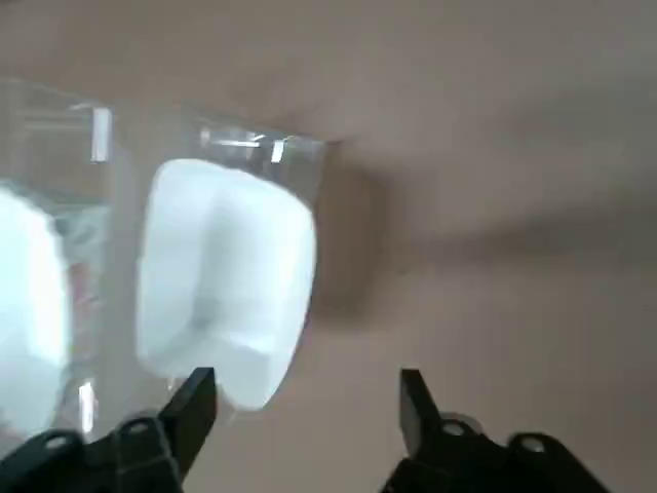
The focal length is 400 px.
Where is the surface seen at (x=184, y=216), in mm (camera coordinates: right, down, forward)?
(-102, -25, 278)

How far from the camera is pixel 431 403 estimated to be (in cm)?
11.8

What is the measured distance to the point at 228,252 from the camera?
11.46 inches

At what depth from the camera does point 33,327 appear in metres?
0.26

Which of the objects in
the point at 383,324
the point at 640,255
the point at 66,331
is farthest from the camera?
the point at 383,324

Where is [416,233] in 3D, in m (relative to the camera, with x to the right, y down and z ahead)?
(0.070, -0.015, 0.327)

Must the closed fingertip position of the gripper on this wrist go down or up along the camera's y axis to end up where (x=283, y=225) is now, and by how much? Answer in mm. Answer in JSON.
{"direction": "up", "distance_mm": 68}

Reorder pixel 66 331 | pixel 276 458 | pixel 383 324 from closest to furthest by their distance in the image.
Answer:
pixel 66 331
pixel 383 324
pixel 276 458

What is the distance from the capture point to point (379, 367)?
365 mm

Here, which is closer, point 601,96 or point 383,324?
point 601,96

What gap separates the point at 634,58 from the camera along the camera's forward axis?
0.26m

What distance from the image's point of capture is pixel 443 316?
0.34 meters

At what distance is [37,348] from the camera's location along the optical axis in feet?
0.85

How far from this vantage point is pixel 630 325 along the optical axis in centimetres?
29.3

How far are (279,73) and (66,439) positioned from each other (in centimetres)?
30.4

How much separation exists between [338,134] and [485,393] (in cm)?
25.3

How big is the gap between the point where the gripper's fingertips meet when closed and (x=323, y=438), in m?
0.28

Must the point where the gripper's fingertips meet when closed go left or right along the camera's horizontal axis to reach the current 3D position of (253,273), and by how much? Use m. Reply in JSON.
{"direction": "left", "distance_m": 0.048}

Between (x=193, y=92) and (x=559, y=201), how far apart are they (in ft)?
1.04

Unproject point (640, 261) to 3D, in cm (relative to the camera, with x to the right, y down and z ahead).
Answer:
(22.1, 0.7, 28.2)

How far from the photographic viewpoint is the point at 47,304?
0.25 m

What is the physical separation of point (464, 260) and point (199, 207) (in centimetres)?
20.7

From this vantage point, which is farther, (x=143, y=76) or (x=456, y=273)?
(x=143, y=76)

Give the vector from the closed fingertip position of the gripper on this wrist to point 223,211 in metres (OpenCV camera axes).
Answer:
(-0.067, -0.080, 0.124)

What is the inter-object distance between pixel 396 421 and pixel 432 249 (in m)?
0.17

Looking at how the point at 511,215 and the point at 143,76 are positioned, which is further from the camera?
the point at 143,76

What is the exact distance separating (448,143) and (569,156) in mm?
84
